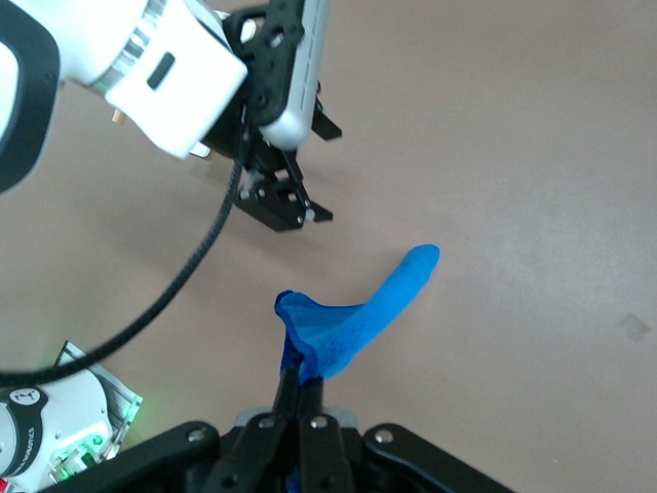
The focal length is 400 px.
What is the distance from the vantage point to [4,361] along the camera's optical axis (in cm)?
77.5

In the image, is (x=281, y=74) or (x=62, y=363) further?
(x=62, y=363)

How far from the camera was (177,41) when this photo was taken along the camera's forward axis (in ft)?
0.725

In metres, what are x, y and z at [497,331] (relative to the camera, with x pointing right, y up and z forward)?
(0.223, -0.111, 0.530)

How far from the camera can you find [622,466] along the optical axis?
48.2cm

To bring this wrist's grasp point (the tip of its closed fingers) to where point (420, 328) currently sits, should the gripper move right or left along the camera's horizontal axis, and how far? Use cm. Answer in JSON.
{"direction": "right", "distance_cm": 13.6}

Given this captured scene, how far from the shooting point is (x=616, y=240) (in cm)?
49.8

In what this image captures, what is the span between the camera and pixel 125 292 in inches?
27.68

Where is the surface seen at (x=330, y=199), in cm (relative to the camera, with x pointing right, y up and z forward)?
(-0.2, 7.4, 60.8)

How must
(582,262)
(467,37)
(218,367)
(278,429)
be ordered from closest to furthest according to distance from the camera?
(278,429)
(582,262)
(467,37)
(218,367)

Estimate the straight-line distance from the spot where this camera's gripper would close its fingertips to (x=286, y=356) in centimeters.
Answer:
1.8

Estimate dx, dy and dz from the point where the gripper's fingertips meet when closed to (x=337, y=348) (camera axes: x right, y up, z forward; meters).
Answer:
(0.013, 0.018, 0.001)

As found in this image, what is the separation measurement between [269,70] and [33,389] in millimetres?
665

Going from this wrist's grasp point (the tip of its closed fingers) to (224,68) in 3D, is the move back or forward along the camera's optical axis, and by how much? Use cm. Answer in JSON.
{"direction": "forward", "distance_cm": 6.5}

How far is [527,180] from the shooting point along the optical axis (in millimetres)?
532

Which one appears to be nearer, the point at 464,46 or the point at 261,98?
the point at 261,98

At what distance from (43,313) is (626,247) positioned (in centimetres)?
96.7

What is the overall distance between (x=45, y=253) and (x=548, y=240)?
873 mm

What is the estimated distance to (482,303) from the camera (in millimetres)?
538

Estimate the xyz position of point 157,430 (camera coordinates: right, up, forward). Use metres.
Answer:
(-0.294, -0.310, 0.668)

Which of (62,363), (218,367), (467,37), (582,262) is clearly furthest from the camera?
(62,363)

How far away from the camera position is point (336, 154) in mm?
610

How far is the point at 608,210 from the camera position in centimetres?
50.3

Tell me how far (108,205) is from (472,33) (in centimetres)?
67.4

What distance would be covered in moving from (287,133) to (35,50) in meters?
0.130

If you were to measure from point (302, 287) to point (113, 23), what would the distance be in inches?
17.59
